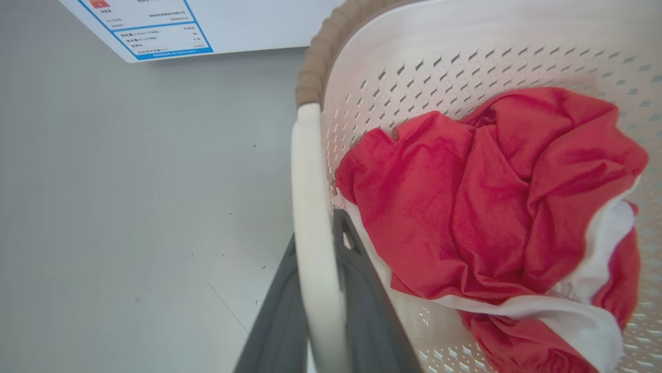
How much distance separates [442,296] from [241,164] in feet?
0.642

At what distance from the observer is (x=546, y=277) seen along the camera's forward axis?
0.497ft

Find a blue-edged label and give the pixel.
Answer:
[155,31]

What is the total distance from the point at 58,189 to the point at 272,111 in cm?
20.0

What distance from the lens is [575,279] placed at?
141mm

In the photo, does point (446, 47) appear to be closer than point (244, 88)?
Yes

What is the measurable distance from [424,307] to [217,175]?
0.672ft

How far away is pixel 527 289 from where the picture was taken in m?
0.157

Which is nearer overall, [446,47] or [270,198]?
[446,47]

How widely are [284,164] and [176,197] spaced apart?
98 mm

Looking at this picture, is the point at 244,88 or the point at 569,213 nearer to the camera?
the point at 569,213

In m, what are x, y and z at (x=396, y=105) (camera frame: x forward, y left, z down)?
(0.184, -0.050, -0.053)

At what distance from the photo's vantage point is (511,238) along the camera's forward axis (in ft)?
0.553

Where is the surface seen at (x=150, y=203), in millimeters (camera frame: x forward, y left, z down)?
(216, 155, 23)

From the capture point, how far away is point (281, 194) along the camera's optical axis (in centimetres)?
22.3

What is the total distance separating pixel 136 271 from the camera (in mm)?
205

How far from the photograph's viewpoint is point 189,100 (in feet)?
0.767

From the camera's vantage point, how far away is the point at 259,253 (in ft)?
0.706
